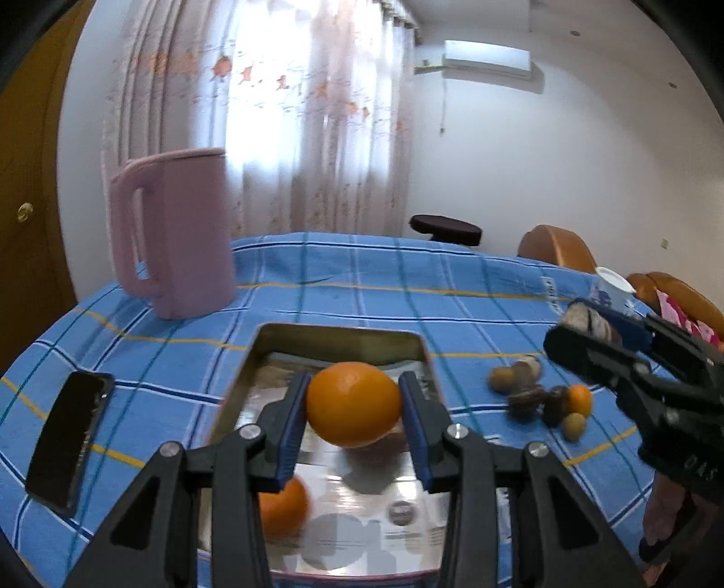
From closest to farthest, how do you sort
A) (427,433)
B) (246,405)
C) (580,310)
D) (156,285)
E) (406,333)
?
(427,433) < (580,310) < (246,405) < (406,333) < (156,285)

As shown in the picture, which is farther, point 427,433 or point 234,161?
point 234,161

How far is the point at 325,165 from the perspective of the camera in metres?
1.313

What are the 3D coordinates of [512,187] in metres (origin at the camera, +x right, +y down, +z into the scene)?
(1.413, -1.087, 2.008)

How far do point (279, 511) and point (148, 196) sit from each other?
32.9 centimetres

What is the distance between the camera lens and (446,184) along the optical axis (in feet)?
7.492

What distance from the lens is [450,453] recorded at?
71 mm

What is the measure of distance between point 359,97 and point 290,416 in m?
1.917

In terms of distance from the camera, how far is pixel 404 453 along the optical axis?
180mm

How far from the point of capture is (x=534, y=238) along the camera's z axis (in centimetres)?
154.2

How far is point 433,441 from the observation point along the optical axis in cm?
7.2

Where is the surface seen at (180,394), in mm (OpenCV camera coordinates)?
(-154, 75, 202)

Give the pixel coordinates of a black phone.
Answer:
(68, 446)

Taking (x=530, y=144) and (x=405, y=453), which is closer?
(x=405, y=453)

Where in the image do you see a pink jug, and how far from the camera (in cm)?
[174, 235], 26.7 cm

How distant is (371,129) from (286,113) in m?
0.891

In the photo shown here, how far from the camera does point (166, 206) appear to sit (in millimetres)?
248

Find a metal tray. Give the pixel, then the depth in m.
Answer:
(339,337), 0.249 m

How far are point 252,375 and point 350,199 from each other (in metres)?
1.671

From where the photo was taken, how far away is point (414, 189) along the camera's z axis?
7.927 ft
